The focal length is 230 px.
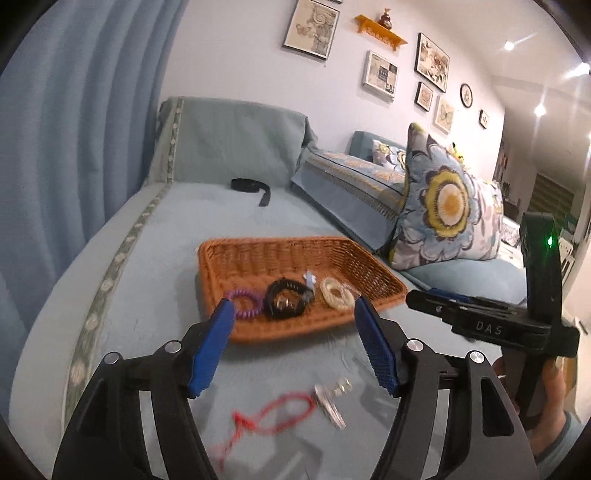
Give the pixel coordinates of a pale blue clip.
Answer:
[309, 280]

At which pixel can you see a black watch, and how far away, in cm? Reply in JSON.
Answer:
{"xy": [286, 301], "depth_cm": 29.1}

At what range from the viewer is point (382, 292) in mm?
359

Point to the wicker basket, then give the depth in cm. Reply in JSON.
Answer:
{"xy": [296, 255], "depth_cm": 40.6}

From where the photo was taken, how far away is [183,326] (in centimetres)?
25.5

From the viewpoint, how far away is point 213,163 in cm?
101.9

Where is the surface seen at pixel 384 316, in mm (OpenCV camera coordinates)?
(155, 125, 360)

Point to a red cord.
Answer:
[273,412]

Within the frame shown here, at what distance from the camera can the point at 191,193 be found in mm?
810

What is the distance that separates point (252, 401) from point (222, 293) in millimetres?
161

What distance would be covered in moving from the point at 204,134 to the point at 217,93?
1.016 ft

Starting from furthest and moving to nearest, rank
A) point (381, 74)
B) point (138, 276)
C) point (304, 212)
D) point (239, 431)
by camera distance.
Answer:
1. point (381, 74)
2. point (304, 212)
3. point (138, 276)
4. point (239, 431)

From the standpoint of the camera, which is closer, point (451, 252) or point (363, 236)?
point (451, 252)

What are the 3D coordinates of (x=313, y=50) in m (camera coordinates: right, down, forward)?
(0.113, -1.201, 1.026)

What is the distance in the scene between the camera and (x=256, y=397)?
0.636 ft

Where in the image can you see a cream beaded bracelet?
(336,294)

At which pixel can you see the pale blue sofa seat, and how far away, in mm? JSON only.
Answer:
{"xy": [155, 281], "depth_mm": 317}

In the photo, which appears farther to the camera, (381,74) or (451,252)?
(381,74)

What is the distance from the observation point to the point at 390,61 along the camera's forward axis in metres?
1.180

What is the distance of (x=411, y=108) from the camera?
4.739 ft

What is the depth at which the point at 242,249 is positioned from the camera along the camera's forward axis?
0.362 metres

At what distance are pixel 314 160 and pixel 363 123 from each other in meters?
0.659

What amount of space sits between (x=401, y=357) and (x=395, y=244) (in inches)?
20.98
